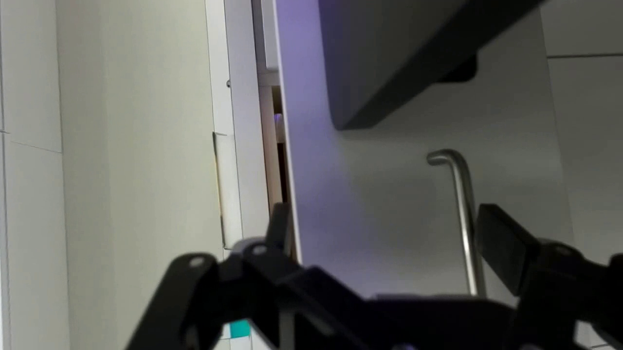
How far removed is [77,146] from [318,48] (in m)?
1.056

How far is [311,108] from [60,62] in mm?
1146

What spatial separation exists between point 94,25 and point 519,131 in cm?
120.2

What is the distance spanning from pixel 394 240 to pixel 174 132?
958 mm

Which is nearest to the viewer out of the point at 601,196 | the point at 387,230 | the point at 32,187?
the point at 387,230

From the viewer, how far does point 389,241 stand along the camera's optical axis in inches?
7.30

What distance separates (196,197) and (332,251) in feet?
2.942

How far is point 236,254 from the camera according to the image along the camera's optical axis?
119 millimetres

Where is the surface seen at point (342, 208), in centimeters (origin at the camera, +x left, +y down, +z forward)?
(-1.5, 1.7, 18.5)

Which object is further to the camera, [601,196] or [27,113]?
[27,113]

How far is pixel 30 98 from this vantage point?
901mm

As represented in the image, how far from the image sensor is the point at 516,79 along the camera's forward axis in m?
0.196

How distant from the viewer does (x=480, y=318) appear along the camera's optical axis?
0.089m

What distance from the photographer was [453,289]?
0.611 feet

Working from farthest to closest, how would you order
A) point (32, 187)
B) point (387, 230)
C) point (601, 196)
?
point (32, 187)
point (601, 196)
point (387, 230)

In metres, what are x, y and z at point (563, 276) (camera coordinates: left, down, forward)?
(-0.067, 0.027, 0.096)

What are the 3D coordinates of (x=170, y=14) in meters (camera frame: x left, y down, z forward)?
(0.423, -0.474, 1.050)

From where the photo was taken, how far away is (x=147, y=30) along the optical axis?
104.1cm

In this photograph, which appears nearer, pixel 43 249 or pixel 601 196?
pixel 601 196

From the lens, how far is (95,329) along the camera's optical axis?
0.967 meters

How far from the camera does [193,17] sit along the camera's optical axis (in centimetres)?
105.4

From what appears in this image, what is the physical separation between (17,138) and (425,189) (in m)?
1.009
